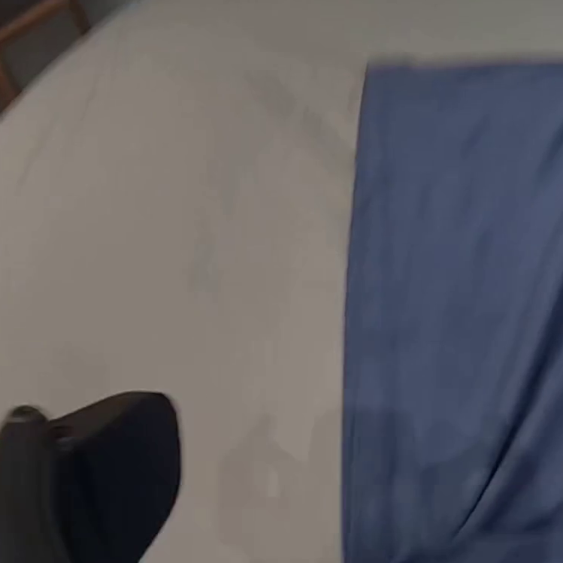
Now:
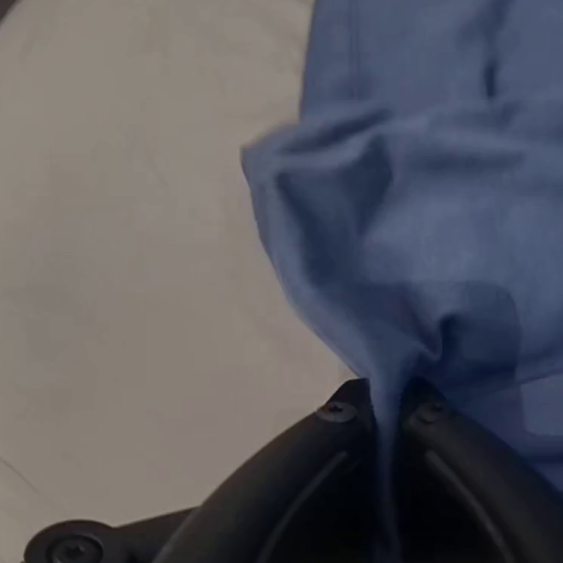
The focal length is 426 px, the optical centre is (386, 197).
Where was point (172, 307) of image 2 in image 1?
[227, 425]
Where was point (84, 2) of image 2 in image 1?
[148, 95]
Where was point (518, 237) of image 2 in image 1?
[475, 432]
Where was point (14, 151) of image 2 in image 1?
[70, 227]
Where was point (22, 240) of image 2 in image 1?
[79, 322]
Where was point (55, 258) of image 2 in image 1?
[116, 352]
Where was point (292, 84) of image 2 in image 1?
[337, 276]
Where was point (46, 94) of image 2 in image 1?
[107, 184]
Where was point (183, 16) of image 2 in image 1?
[247, 166]
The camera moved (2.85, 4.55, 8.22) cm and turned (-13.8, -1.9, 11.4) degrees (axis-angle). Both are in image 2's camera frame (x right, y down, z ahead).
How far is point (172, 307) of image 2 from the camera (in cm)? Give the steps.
Match in image 1: (227, 425)
Lens distortion: too large to triangulate
Depth by eye ≈ 16.3 cm
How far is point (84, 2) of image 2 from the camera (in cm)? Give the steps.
Match in image 1: (148, 95)
Lens distortion: too large to triangulate
Depth by eye ≈ 40.1 cm
